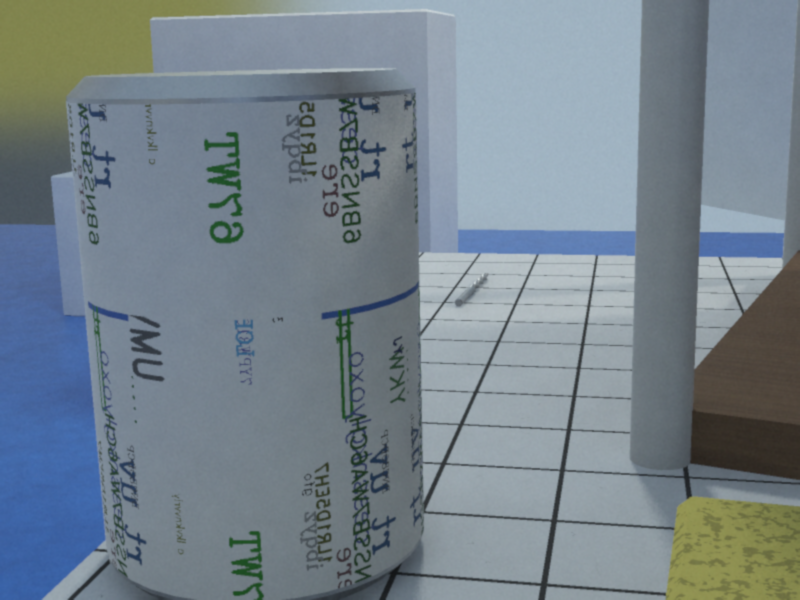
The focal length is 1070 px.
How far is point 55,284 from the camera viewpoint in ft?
12.626

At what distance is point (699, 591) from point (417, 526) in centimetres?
9.6

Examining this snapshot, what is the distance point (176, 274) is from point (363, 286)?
1.44 inches

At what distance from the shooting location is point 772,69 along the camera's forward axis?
4859 mm

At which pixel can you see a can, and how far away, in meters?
(253, 326), 0.206 meters

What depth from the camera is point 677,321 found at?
0.939 ft

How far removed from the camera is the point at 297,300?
20.7 centimetres

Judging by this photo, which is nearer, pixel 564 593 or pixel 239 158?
pixel 239 158

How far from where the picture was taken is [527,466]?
0.986 ft

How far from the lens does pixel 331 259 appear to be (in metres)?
0.209

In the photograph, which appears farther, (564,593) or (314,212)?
(564,593)

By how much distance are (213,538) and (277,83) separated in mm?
91

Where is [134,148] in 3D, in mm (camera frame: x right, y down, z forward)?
(-50, -29, 202)

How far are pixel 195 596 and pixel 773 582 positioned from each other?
4.58 inches

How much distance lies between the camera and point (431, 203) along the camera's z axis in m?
2.023

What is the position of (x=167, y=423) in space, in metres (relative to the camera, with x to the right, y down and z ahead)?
(-0.046, 0.024, 0.213)

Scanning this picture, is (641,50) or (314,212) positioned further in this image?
(641,50)

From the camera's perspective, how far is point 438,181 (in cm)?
209.2
